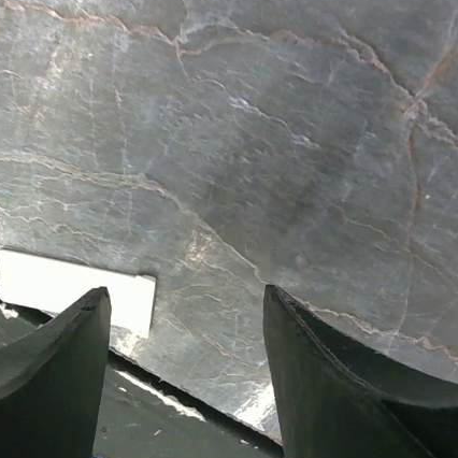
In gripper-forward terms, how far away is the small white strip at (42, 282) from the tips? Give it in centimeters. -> I'd say 2.1 centimeters.
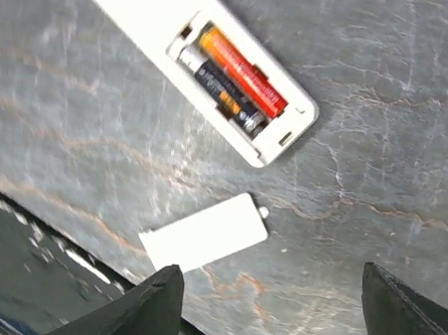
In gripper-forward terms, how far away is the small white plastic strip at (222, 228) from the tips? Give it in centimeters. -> I'd say 5.0 centimeters.
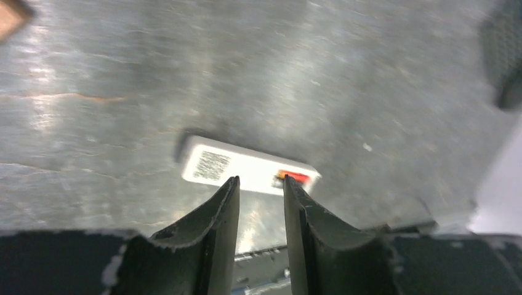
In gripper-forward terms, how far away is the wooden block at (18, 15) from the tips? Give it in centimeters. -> I'd say 5.7 centimeters.
